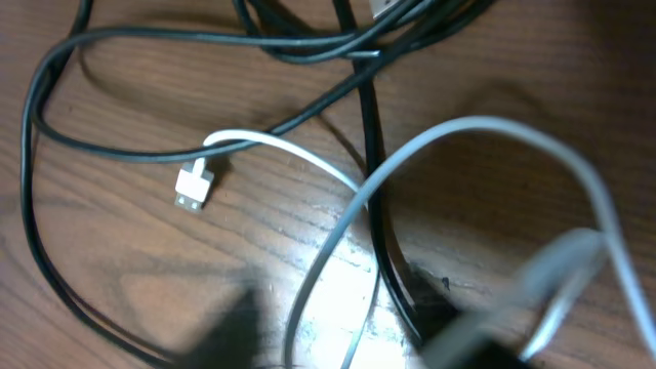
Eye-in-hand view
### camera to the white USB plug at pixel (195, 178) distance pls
14.5 cm

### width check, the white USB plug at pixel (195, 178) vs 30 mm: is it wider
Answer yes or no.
no

